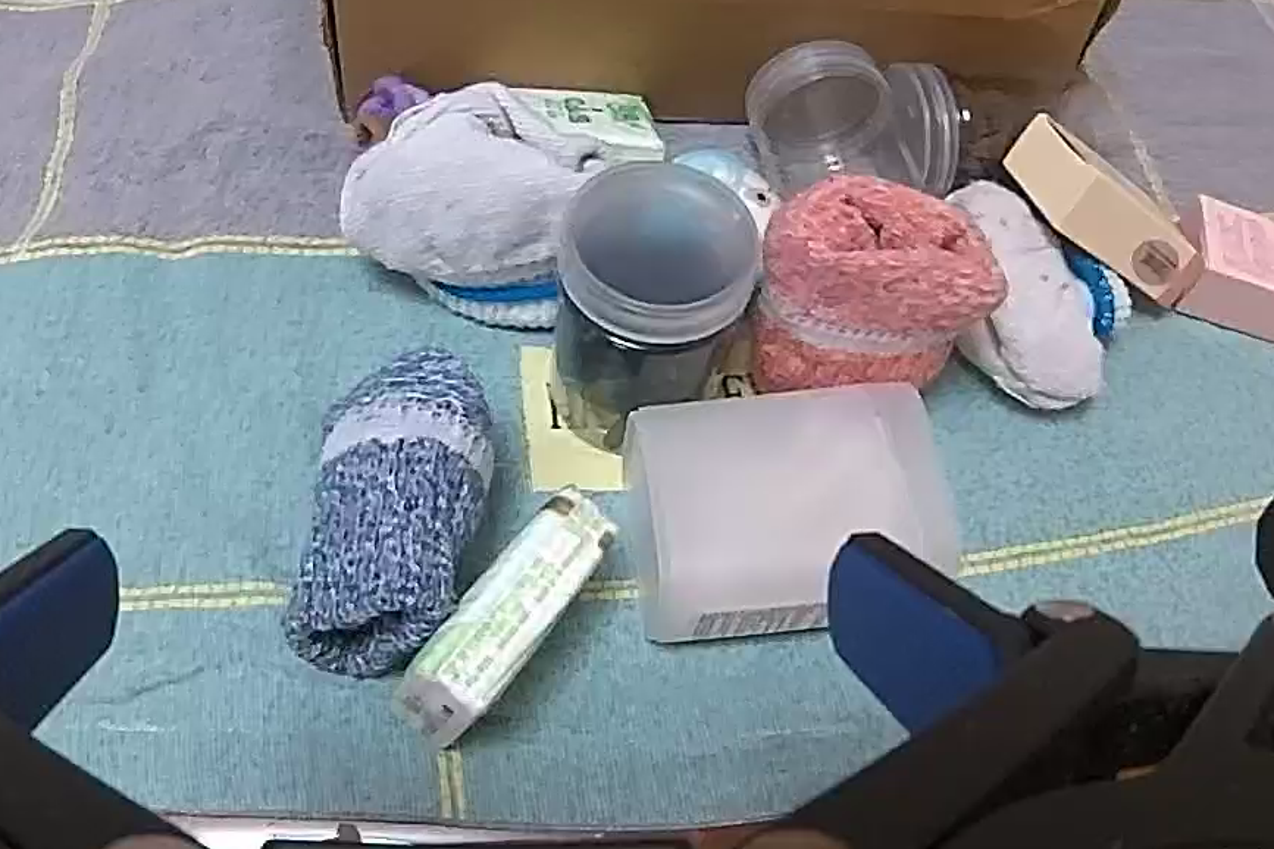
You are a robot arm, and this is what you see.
**If a zoomed-in crop is centered on the dark lidded jar and I want it on the pink sock roll near [876, 279] instead, which way do I slide the crop, right or left?**
right

**If the camera photo were rotated 180 degrees, which side of the blue sock roll near [391, 529] would the pink sock roll near [876, 279] appear on: left or right?**
left

**To push the dark lidded jar toward the blue sock roll near [391, 529], should I put my hand on the right or left side of the dark lidded jar, as seen from the camera?**
right

